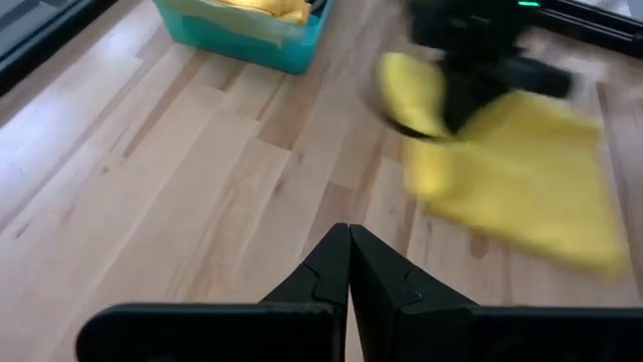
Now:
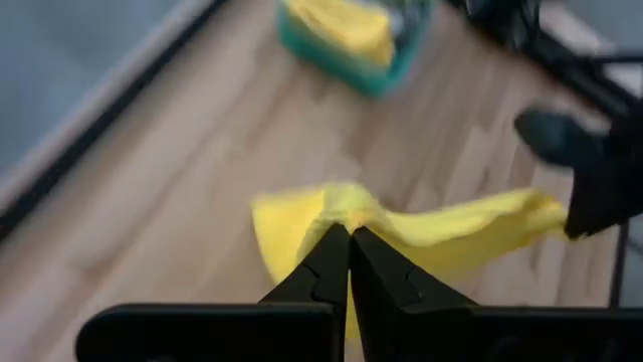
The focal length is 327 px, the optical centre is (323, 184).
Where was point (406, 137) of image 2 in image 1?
[351, 108]
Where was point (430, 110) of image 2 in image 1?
[378, 75]
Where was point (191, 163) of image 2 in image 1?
[42, 183]
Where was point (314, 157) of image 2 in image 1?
[224, 150]
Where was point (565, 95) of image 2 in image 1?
[547, 37]
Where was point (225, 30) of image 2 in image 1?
[103, 33]
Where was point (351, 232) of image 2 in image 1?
on the gripper
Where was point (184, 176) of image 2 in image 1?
[29, 201]
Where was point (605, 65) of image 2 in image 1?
out of view
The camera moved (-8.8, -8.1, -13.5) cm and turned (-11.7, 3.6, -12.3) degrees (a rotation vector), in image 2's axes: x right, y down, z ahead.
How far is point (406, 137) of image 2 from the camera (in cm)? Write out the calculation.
Match in image 1: (351, 108)
Lens distortion: small
With the camera's turn undone = (351, 108) rotated by (11.7, -3.6, 12.3) degrees = (356, 40)
Disparity in y = 40 − 137 = -97 px
Pixels from centre = 40 − 184 = -144 px
Depth = (focal length × move down − pixels from centre × move ahead) / disparity = (327 × (-8.1) − (-144) × (-13.5)) / (-97) = (-2648.7 − 1944) / (-97) = -4592.7 / (-97) = 47.3 cm
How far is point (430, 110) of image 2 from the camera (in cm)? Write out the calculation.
Match in image 1: (378, 75)
Lens distortion: small
With the camera's turn undone = (378, 75) rotated by (11.7, -3.6, 12.3) degrees = (392, 10)
Disparity in y = 10 − 110 = -100 px
Pixels from centre = 10 − 184 = -174 px
Depth = (focal length × move down − pixels from centre × move ahead) / disparity = (327 × (-8.1) − (-174) × (-13.5)) / (-100) = (-2648.7 − 2349) / (-100) = -4997.7 / (-100) = 50.0 cm
